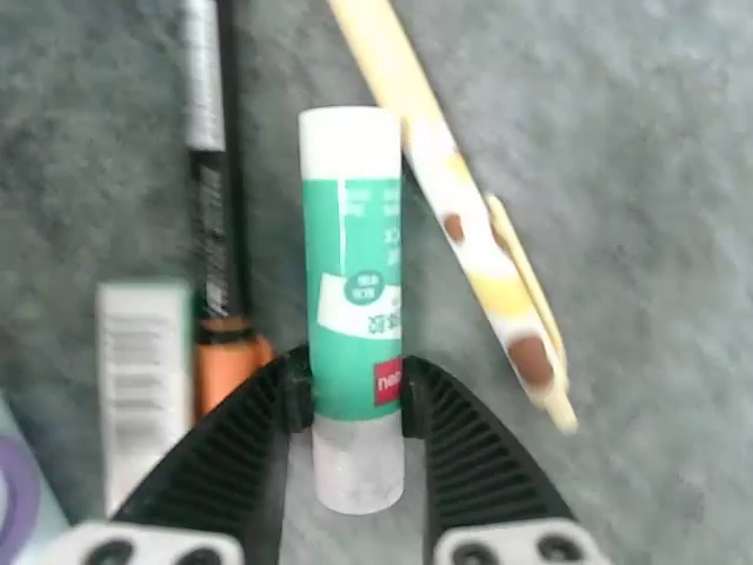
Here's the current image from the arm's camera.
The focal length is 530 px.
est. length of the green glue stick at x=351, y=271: 82 millimeters
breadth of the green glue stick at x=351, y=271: 19 millimeters
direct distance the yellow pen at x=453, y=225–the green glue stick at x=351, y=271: 27 millimeters
